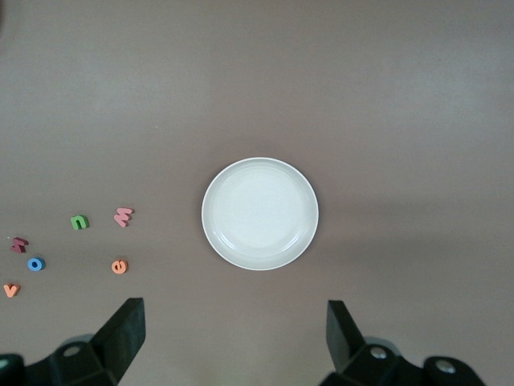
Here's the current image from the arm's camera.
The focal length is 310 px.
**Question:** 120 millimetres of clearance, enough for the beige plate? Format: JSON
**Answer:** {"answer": false}

